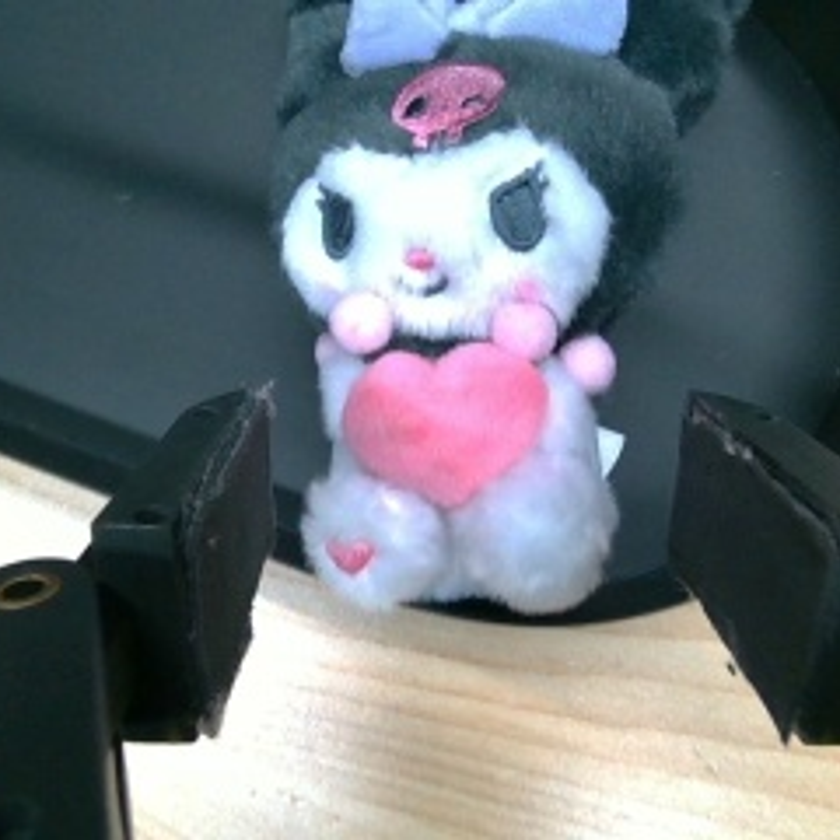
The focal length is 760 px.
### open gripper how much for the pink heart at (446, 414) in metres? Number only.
0.03

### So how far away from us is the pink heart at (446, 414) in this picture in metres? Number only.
0.11

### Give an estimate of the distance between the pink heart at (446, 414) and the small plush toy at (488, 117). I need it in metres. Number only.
0.05

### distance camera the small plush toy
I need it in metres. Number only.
0.12

